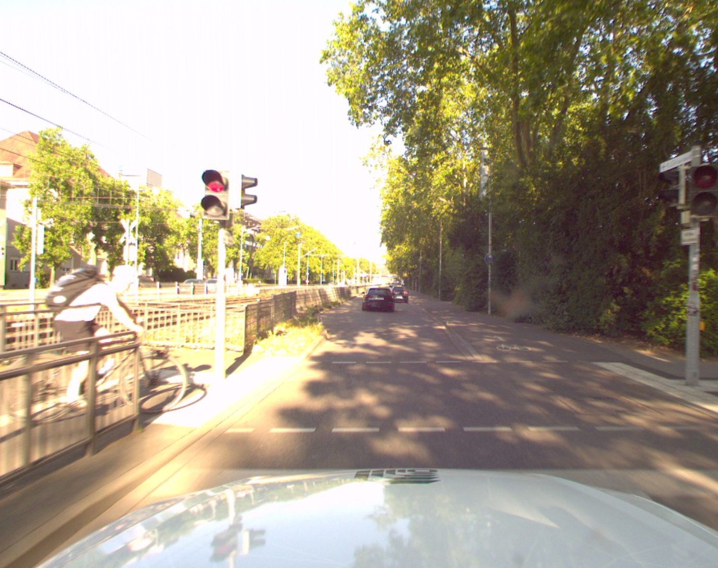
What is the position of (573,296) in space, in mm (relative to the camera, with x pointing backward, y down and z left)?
(-14088, 349, -6161)

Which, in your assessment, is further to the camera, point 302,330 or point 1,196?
point 1,196

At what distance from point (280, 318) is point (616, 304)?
10.0 meters

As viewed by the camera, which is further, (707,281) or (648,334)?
(648,334)

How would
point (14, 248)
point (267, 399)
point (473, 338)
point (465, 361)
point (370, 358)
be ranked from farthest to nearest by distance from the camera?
1. point (14, 248)
2. point (473, 338)
3. point (370, 358)
4. point (465, 361)
5. point (267, 399)

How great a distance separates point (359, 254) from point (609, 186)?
60194 millimetres

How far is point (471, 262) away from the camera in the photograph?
28311 mm

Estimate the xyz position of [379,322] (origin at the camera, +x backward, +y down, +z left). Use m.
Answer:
(-20.88, 1.58, -0.92)

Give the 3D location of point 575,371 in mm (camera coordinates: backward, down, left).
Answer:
(-8538, 1490, -3765)

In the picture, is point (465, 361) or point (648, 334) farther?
point (648, 334)

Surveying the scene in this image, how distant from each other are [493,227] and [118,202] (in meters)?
46.3

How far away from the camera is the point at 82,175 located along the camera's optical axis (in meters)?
49.8

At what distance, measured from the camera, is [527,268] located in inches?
724

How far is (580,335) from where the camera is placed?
1377 cm

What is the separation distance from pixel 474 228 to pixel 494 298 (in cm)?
902

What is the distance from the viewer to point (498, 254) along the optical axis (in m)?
27.2

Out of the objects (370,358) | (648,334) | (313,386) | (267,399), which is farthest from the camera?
(648,334)

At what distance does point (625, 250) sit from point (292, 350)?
32.8 ft

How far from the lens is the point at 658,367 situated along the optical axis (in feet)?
28.9

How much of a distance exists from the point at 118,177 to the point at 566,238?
5879cm

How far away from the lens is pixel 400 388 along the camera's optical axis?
740 cm

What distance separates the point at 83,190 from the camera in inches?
2081

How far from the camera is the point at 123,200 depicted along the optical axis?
6010 cm
